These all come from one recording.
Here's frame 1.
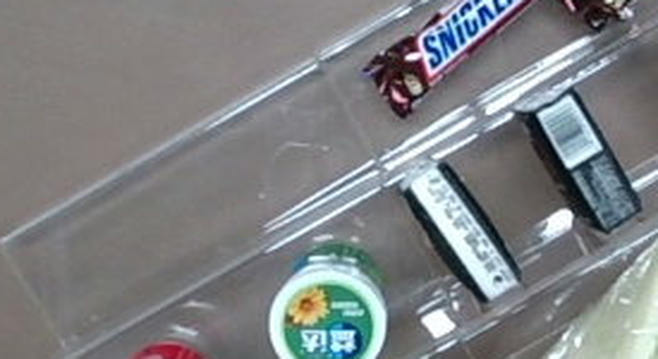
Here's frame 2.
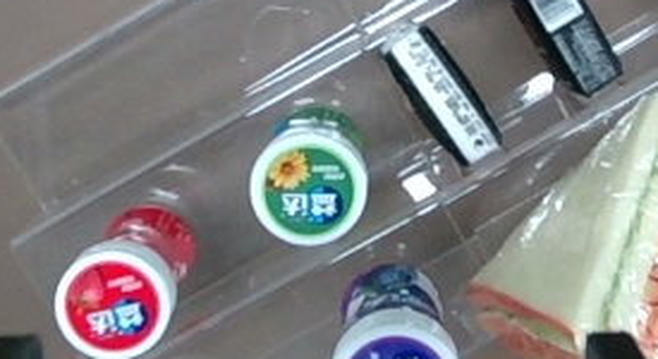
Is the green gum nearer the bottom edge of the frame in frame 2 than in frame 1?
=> no
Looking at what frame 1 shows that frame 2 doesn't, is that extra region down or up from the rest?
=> up
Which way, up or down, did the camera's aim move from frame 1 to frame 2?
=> down
